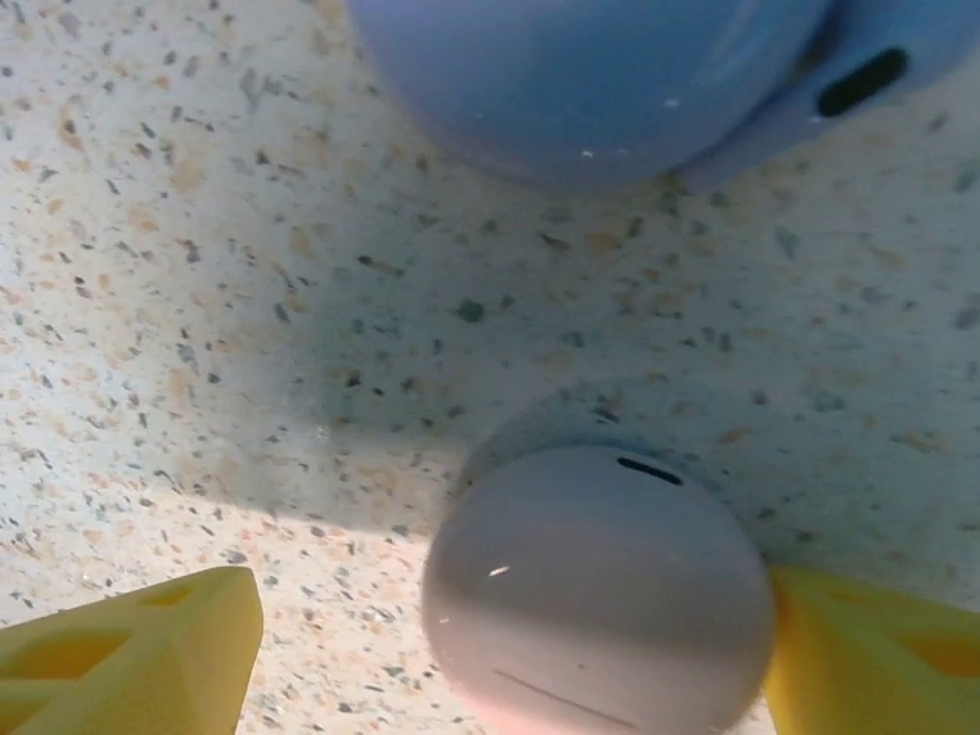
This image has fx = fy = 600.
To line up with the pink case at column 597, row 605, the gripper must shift right.
